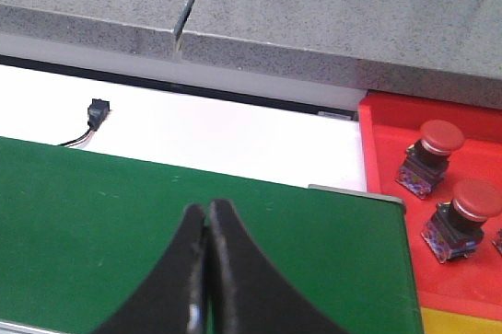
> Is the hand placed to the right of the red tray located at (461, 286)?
Nope
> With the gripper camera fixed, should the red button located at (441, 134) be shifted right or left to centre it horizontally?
Left
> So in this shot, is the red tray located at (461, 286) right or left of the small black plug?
Right
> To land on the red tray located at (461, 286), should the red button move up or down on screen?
Down
